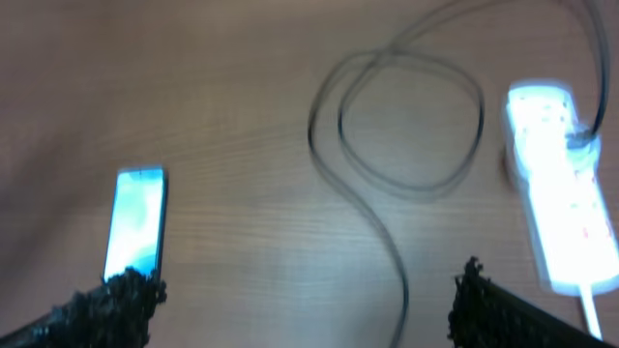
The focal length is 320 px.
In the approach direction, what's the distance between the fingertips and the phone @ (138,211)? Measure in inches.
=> Roughly 11.0 in
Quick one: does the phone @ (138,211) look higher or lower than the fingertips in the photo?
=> Higher
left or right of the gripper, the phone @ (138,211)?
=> Left
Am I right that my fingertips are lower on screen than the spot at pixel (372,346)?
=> No
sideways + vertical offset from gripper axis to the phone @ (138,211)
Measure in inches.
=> 8.8 in left / 5.7 in down
